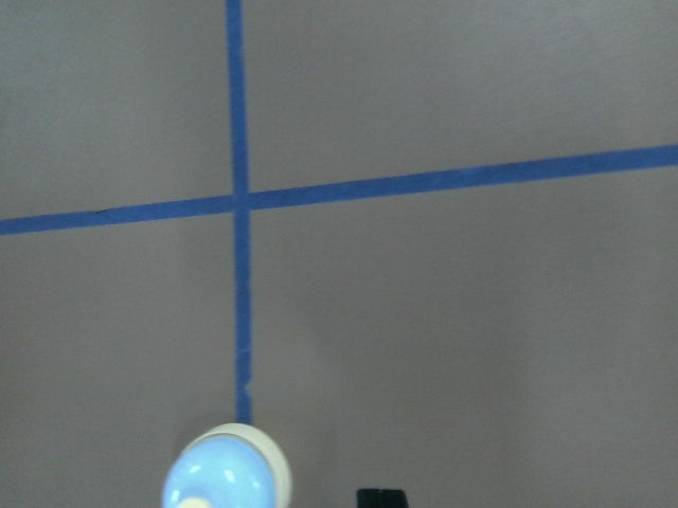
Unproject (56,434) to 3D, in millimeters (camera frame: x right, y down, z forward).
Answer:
(-172, 111, 300)

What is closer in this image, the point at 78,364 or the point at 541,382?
the point at 541,382

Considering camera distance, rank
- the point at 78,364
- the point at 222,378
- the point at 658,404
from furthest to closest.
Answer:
the point at 78,364, the point at 222,378, the point at 658,404

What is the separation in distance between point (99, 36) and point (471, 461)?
0.33m

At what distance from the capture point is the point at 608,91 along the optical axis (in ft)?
0.78

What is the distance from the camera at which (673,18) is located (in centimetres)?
23.1

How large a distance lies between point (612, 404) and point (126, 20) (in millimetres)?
345

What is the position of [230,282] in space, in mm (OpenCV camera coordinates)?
(-61, 16, 279)

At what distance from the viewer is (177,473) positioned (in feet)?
0.78

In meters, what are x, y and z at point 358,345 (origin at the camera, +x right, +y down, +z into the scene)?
(0.011, 0.049, 0.260)

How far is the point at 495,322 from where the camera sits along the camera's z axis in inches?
9.61

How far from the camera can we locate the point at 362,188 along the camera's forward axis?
10.35 inches

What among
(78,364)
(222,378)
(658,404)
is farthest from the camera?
(78,364)

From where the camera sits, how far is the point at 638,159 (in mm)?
232

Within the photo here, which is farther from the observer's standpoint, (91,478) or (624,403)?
(91,478)

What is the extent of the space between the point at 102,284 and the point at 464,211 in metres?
0.22

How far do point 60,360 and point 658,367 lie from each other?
1.076 ft

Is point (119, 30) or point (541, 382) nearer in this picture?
point (541, 382)

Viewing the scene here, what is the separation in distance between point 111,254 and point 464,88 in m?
0.22

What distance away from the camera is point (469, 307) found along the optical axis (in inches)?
9.74

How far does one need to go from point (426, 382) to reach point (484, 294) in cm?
5.4

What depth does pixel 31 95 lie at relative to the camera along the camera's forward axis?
0.32 m

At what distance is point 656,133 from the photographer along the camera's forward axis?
0.758 ft
